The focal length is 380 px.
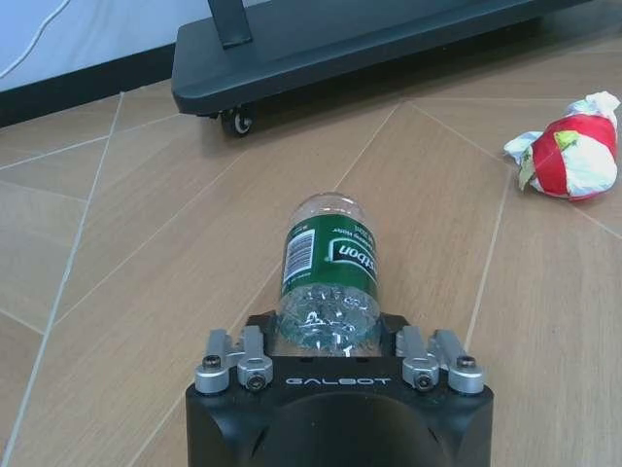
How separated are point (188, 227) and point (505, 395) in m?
0.276

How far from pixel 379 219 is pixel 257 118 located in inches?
11.09

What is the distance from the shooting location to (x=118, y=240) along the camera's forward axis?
0.353 metres

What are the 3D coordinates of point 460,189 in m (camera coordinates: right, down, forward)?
(0.125, -0.039, 0.308)

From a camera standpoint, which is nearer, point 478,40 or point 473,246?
point 473,246

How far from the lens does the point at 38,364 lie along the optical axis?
10.10 inches

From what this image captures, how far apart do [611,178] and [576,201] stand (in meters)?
0.027

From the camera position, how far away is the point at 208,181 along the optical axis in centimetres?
40.6

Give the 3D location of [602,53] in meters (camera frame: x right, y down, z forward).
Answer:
(0.356, -0.222, 0.453)

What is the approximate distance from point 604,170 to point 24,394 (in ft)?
1.323

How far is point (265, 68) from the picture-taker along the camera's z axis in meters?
0.394

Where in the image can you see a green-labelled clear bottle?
(328,269)

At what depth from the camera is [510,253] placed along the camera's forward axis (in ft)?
0.808

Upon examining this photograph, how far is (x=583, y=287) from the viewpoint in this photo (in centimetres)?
21.7

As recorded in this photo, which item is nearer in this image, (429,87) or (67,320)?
(67,320)

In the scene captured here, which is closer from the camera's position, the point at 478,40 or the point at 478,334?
the point at 478,334

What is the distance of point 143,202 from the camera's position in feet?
1.311

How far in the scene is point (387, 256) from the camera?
0.880 feet
